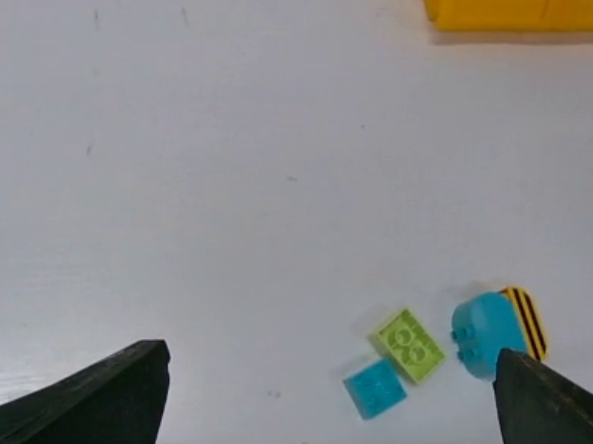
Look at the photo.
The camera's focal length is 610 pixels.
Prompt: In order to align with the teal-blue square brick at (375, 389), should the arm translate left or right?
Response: Should be right.

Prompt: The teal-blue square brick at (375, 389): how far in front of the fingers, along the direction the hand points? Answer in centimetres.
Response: 13.1 cm from the fingertips.

